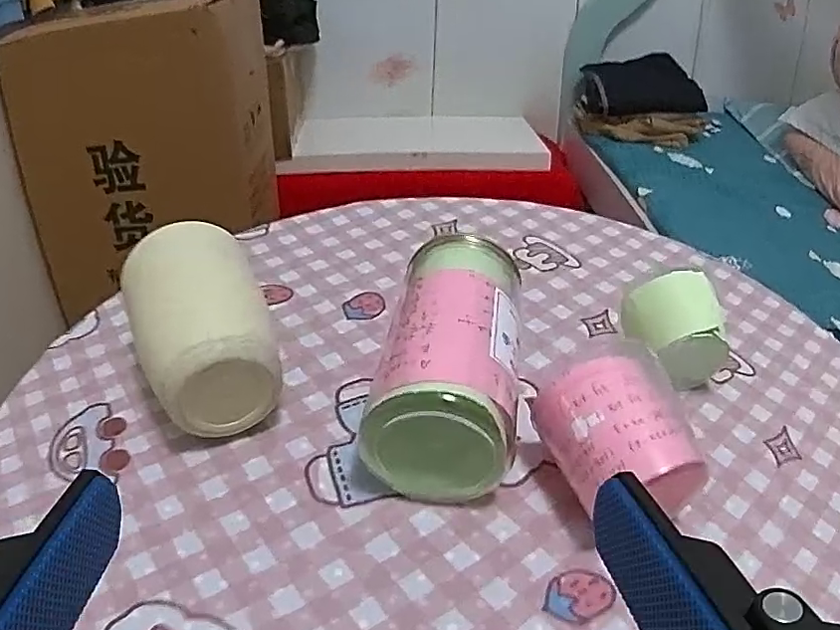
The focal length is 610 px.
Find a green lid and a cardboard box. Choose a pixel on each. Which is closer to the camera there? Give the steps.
Green lid: at (436, 445), depth ≈ 24.9 cm
Cardboard box: at (137, 107), depth ≈ 95.4 cm
Depths: 24.9 < 95.4
Closer: green lid
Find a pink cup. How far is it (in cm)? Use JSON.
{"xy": [607, 418], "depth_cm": 23.7}
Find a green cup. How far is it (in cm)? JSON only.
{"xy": [674, 315], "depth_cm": 29.9}
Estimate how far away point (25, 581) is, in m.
0.074
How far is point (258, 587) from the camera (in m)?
0.237
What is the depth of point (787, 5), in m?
1.362
